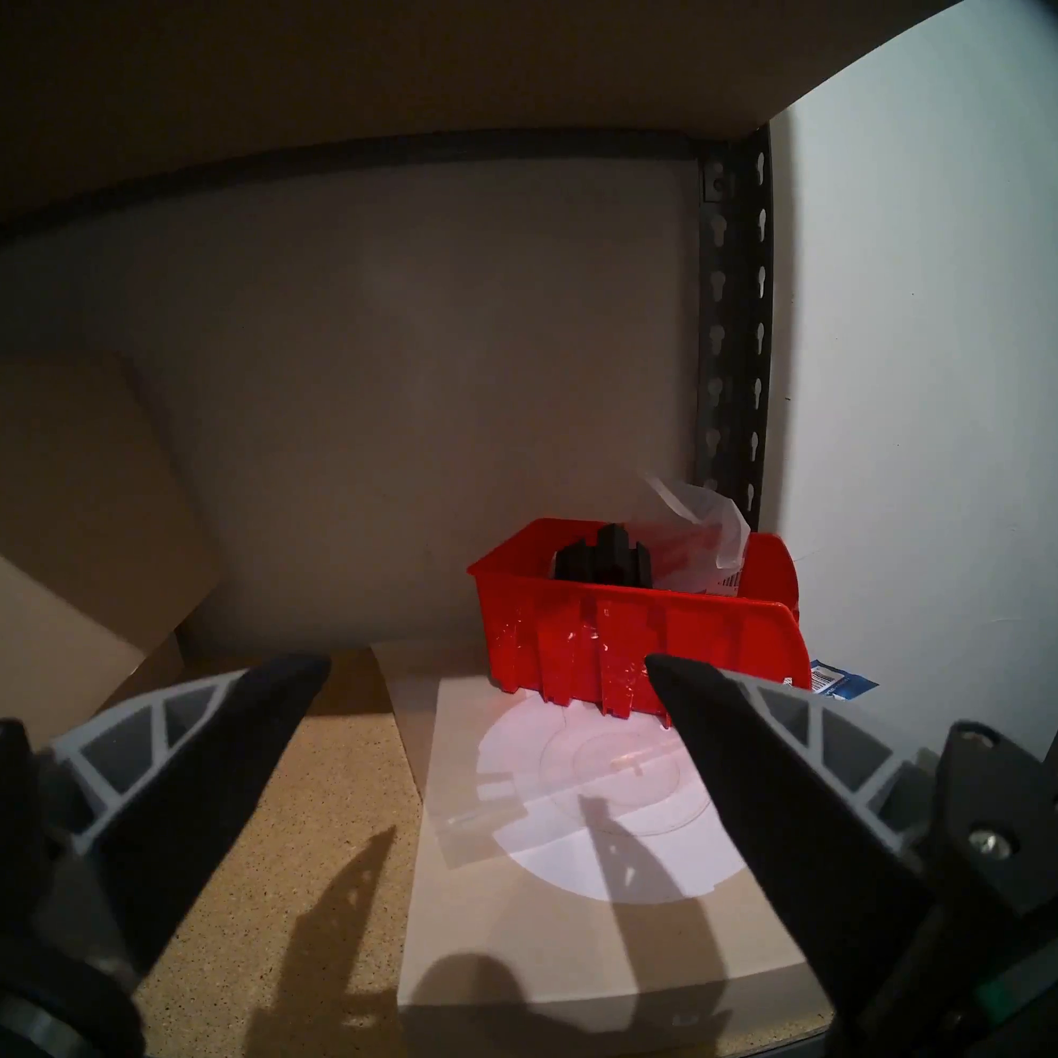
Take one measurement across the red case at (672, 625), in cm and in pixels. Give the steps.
Real size ~ 14.5 cm
Endpoints: (482, 612), (801, 635)
Size in the image = sqrt((801 - 482)**2 + (635 - 612)**2) = 320 px
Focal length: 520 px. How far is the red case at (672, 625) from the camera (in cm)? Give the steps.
Depth = focal length * real size / size in the image = 520 * 14.5 / 320 = 23.6 cm
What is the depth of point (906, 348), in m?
0.383
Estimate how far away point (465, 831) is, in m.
0.196
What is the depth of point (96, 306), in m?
0.342
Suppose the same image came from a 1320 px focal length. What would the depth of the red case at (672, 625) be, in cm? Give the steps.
Depth = focal length * real size / size in the image = 1320 * 14.5 / 320 = 59.8 cm
